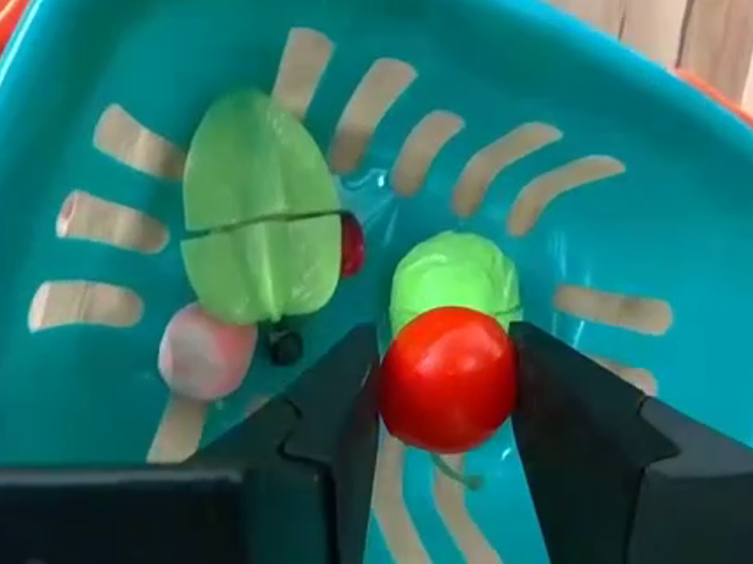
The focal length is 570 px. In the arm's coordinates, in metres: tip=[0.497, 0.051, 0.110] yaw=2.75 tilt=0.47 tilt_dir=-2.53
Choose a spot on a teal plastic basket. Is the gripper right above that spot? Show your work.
Teal plastic basket: at (678, 162)
Going straight down, the gripper lands at: (453, 353)
Gap right in the image ≈ 0.091 m
Gap up in the image ≈ 0.050 m
Image right, in the arm's axes = (cos(yaw), sin(yaw)) = (cos(2.75), sin(2.75)) = (-0.924, 0.382)
Image up, in the arm's axes = (-sin(yaw), cos(yaw)) = (-0.382, -0.924)
Move = gap right × image right + gap up × image up = 0.091 × (-0.924, 0.382) + 0.050 × (-0.382, -0.924) = (-0.103, -0.011) m
New position = tip + move = (0.497, 0.051) + (-0.103, -0.011) = (0.394, 0.040) m
Length of the move = √((-0.103)² + (-0.011)²) = 0.104 m
Lined up (within 0.02 m)? 0.104 ≥ 0.02, so no
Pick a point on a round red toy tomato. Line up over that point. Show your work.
Round red toy tomato: at (447, 377)
Going straight down, the gripper lands at: (453, 353)
Gap right in the image ≈ -0.007 m
Gap up in the image ≈ -0.002 m
Image right, in the arm's axes = (cos(yaw), sin(yaw)) = (cos(2.75), sin(2.75)) = (-0.924, 0.382)
Image up, in the arm's axes = (-sin(yaw), cos(yaw)) = (-0.382, -0.924)
Move = gap right × image right + gap up × image up = -0.007 × (-0.924, 0.382) + (-0.002) × (-0.382, -0.924) = (0.007, -0.001) m
New position = tip + move = (0.497, 0.051) + (0.007, -0.001) = (0.504, 0.050) m
Length of the move = √(0.007² + (-0.001)²) = 0.007 m
Lined up before moving (within 0.02 m)? 0.007 < 0.02, so yes
